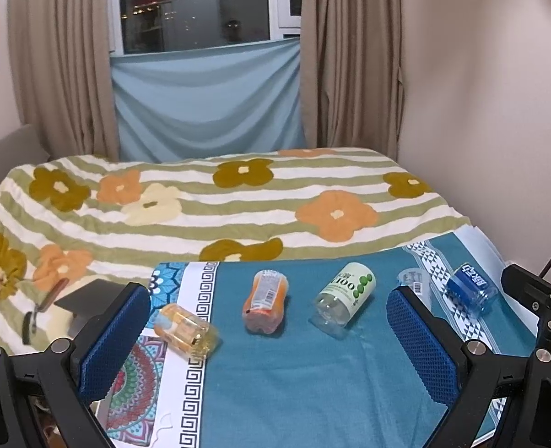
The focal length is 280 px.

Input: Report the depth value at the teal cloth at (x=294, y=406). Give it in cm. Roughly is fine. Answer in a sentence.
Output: Along the camera's viewing axis, the teal cloth at (x=294, y=406) is 31 centimetres out.
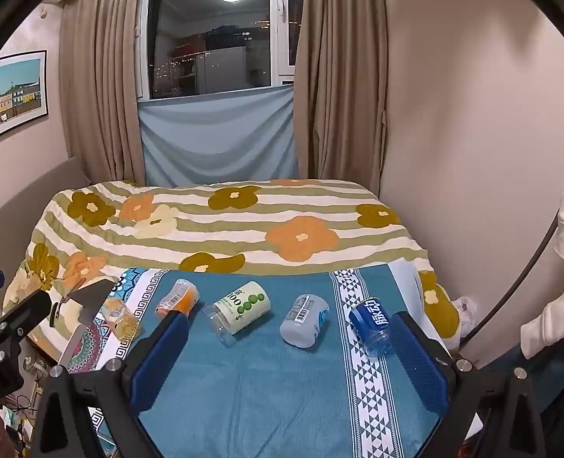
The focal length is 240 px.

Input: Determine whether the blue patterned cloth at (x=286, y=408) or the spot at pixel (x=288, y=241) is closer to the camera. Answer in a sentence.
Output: For the blue patterned cloth at (x=286, y=408) versus the spot at pixel (x=288, y=241), closer to the camera is the blue patterned cloth at (x=286, y=408).
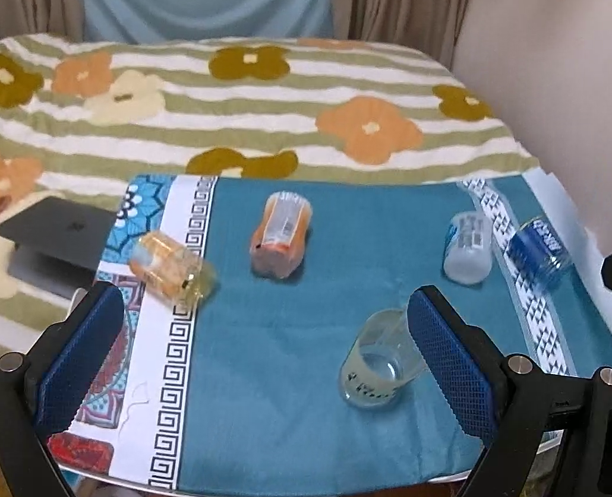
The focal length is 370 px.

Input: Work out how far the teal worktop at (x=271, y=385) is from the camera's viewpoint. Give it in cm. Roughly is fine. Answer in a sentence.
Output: Looking through the camera, the teal worktop at (x=271, y=385) is about 35 centimetres away.
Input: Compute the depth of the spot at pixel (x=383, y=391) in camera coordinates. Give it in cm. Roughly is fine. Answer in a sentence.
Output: In camera coordinates, the spot at pixel (x=383, y=391) has a depth of 30 centimetres.
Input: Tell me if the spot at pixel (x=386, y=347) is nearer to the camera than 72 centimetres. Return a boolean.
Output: True
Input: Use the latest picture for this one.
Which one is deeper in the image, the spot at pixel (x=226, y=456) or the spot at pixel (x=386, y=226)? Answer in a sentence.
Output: When the spot at pixel (x=386, y=226) and the spot at pixel (x=226, y=456) are compared by camera distance, the farther is the spot at pixel (x=386, y=226).
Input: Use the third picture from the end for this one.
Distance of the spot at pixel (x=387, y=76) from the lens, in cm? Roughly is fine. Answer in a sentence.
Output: The distance from the camera to the spot at pixel (x=387, y=76) is 134 centimetres.
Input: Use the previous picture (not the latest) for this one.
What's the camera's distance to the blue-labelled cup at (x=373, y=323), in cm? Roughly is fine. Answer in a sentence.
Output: The image puts the blue-labelled cup at (x=373, y=323) at a depth of 33 centimetres.
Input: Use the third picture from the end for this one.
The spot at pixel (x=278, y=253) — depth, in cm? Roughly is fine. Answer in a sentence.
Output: The range from the camera to the spot at pixel (x=278, y=253) is 82 centimetres.
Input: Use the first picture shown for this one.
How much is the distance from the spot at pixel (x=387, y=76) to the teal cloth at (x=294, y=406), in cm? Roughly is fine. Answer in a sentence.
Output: The Euclidean distance from the spot at pixel (x=387, y=76) to the teal cloth at (x=294, y=406) measures 159 centimetres.
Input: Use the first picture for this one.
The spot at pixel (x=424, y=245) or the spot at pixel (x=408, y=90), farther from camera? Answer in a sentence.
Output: Of the spot at pixel (x=424, y=245) and the spot at pixel (x=408, y=90), the camera is farther from the spot at pixel (x=408, y=90).
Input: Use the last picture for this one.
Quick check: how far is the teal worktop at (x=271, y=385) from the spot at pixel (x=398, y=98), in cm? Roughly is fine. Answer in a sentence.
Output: Measured point to point, the teal worktop at (x=271, y=385) and the spot at pixel (x=398, y=98) are 96 centimetres apart.
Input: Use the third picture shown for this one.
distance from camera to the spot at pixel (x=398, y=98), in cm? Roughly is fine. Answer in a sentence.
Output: The distance between the lens and the spot at pixel (x=398, y=98) is 103 centimetres.
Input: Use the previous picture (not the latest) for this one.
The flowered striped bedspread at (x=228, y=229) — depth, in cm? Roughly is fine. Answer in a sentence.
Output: The flowered striped bedspread at (x=228, y=229) has a depth from the camera of 100 centimetres.
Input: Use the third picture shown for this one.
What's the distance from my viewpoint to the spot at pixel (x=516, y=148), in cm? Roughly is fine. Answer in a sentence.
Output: Measured from the camera, the spot at pixel (x=516, y=148) is 86 centimetres away.
